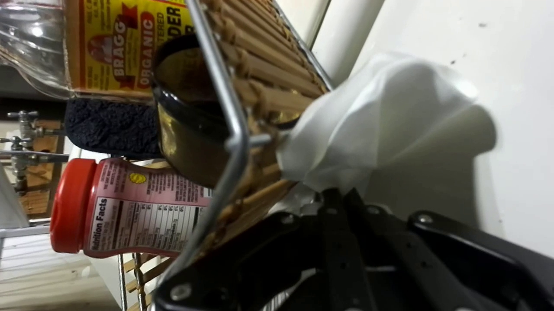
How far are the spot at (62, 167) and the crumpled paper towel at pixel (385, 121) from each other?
0.951 m.
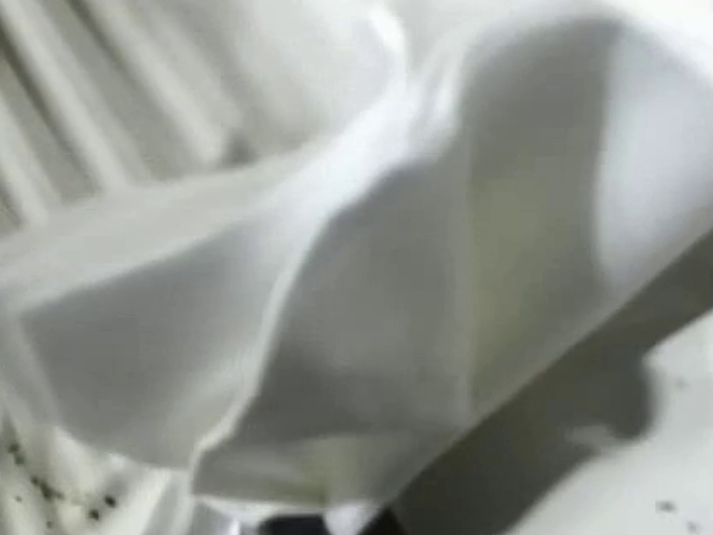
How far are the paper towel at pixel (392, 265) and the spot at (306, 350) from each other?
0.013 m.
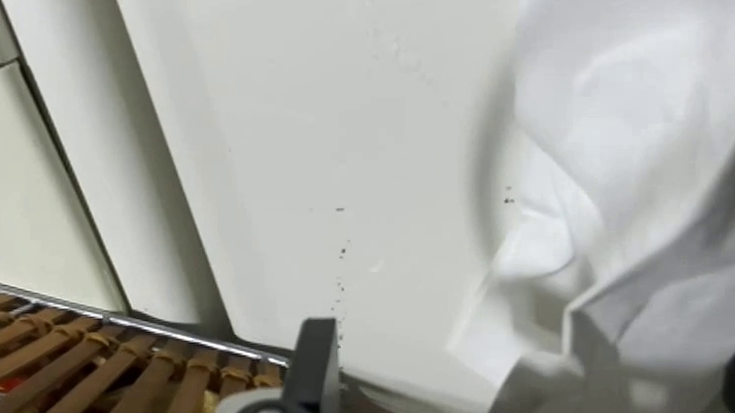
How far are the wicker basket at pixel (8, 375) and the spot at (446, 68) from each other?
0.172 m.
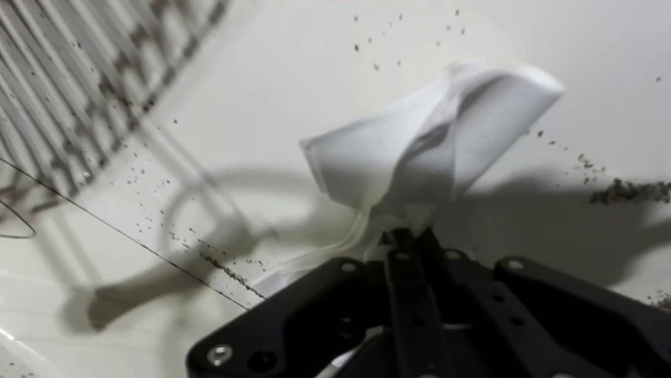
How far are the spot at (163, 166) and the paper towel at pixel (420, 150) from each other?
0.137 m.
